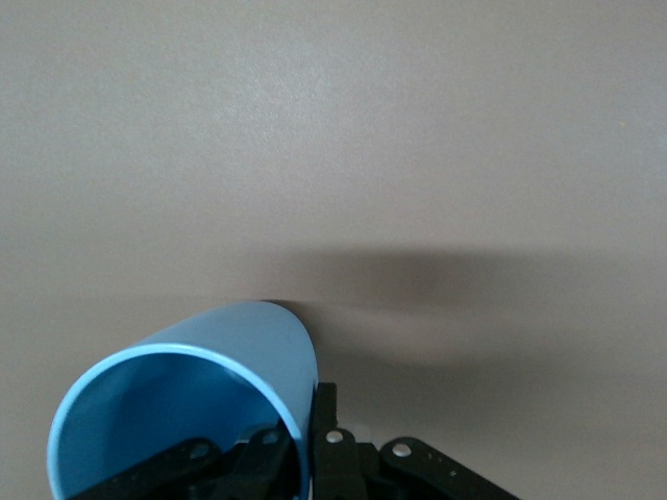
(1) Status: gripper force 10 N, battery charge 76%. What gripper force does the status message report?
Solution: 10 N
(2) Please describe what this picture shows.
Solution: A black gripper grasps the side of a light blue cup, open end towards the camera, above a plain grey-beige surface with soft shadows.
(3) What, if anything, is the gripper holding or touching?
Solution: The gripper is holding a blue cup by its wall.
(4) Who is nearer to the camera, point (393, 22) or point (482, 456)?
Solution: Point (393, 22).
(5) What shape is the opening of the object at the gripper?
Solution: Round
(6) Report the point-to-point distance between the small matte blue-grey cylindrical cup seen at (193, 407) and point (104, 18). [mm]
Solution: Roughly 183 millimeters.
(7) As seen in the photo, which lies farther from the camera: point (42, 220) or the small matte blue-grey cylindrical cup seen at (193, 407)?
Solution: Point (42, 220).
